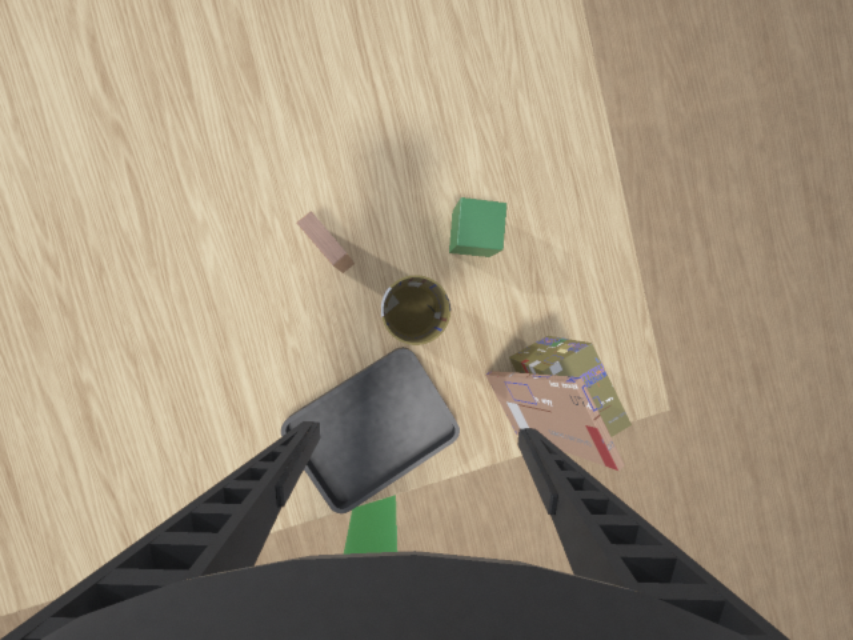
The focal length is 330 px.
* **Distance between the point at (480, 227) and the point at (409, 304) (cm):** 8.6 centimeters
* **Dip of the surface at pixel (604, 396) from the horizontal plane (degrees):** 0 deg
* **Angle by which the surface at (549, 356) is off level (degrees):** 90 deg
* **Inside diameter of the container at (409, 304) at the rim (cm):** 4.6 centimeters
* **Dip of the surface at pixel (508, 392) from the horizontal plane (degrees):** 73 deg
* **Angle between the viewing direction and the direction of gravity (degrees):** 6 deg
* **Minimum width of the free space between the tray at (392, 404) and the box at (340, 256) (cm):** 7.9 centimeters
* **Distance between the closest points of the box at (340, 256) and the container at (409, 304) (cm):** 3.8 centimeters
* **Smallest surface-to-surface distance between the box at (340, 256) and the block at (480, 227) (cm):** 8.2 centimeters
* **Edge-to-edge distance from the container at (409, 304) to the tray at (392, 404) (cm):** 1.0 centimeters
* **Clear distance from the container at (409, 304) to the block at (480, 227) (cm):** 3.6 centimeters
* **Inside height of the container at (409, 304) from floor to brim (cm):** 5.6 centimeters
